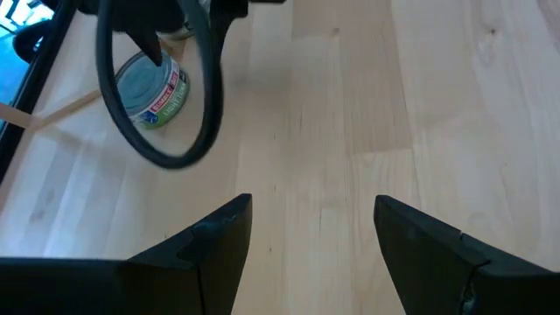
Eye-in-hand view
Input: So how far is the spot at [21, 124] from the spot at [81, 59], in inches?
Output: 5.0 inches.
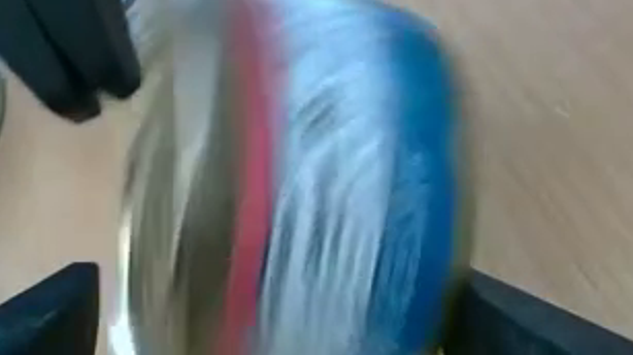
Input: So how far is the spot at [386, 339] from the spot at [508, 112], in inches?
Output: 2.9 inches.
